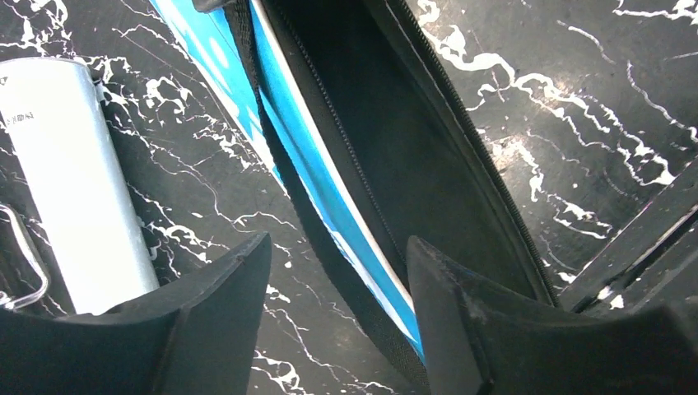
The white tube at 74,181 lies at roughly twenty-eight centimetres from the camera.
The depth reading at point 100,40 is thirty-one centimetres.
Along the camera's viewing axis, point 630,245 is twenty-nine centimetres out.
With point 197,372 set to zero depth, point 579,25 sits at nineteen centimetres.
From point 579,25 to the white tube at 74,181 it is forty-one centimetres.
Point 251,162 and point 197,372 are twenty-five centimetres apart.
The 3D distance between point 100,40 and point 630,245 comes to forty-eight centimetres.
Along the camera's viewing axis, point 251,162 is thirty-one centimetres out.
